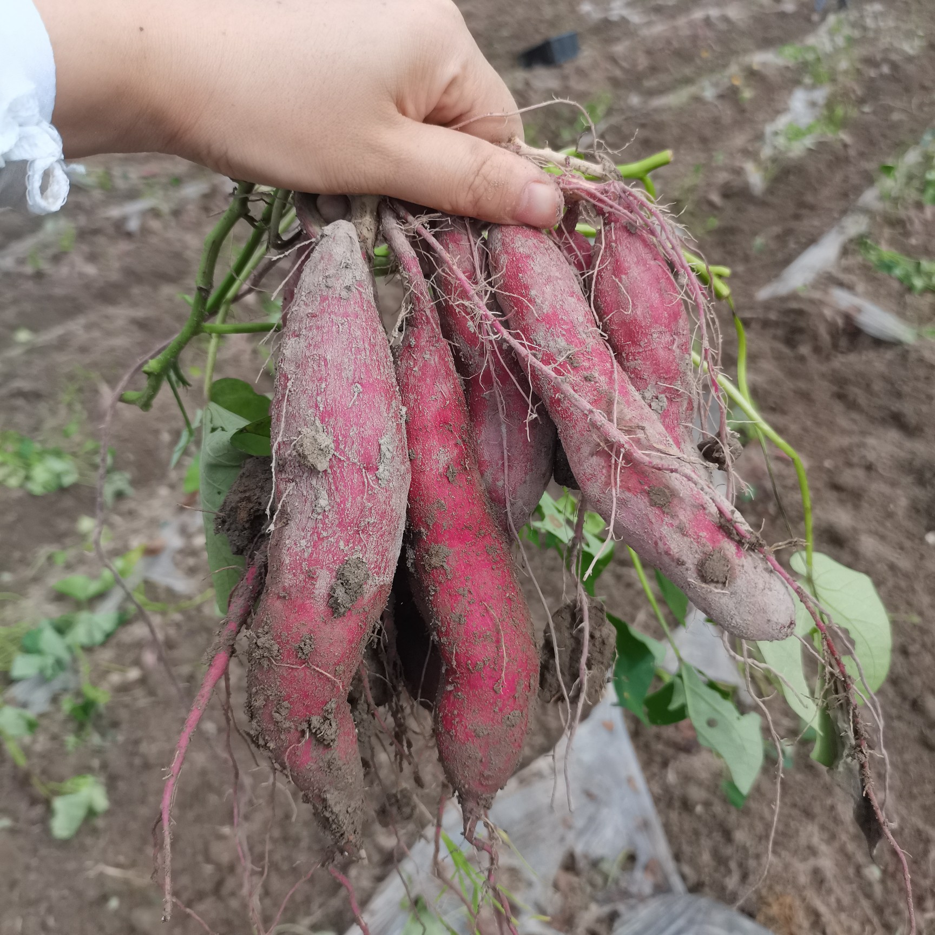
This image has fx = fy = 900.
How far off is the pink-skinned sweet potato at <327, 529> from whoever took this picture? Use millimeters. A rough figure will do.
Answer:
roughly 229mm
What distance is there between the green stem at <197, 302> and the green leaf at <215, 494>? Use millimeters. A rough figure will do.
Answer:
roughly 62mm
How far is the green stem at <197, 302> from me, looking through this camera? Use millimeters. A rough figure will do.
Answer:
roughly 288mm
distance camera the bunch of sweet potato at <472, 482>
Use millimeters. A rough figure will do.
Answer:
roughly 251mm
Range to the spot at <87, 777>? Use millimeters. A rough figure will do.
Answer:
roughly 385mm
